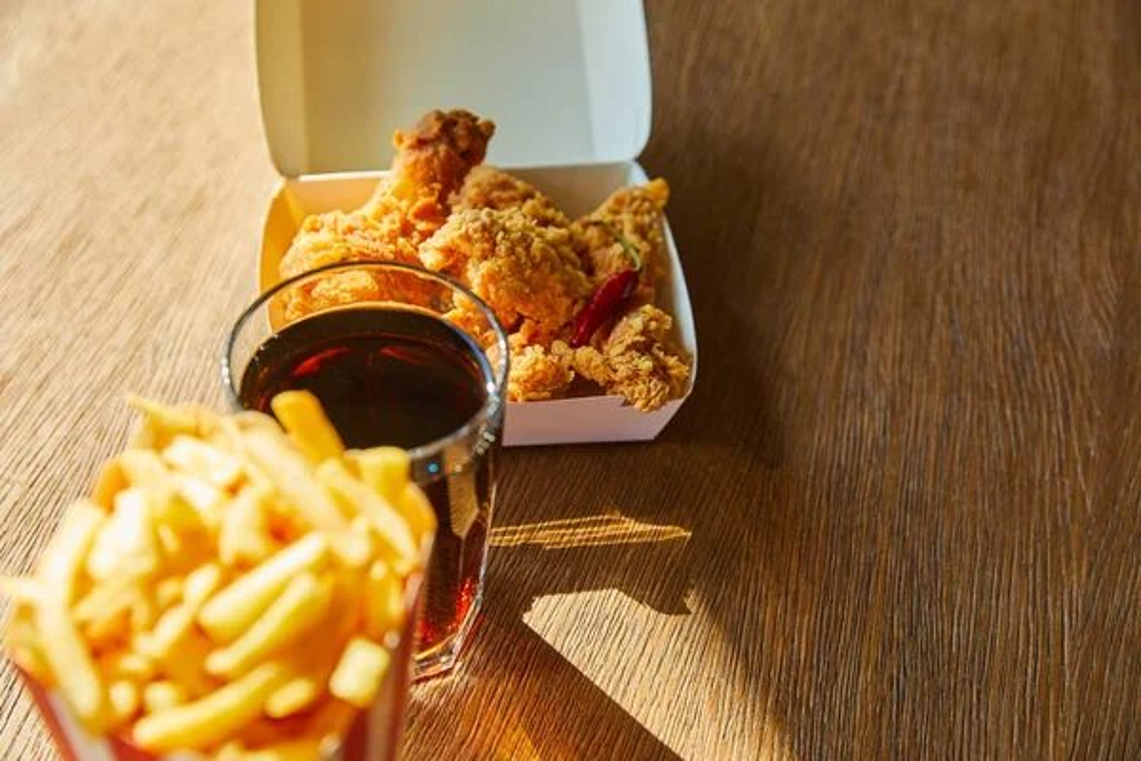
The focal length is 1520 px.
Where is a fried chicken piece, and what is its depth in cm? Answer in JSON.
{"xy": [390, 215], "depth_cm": 50.4}
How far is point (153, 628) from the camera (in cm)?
30.4
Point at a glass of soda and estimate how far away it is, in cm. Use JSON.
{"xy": [398, 400], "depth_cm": 39.8}
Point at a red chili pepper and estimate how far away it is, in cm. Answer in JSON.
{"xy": [607, 295], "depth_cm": 49.0}
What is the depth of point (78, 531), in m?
0.310
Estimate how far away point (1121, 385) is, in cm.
52.2
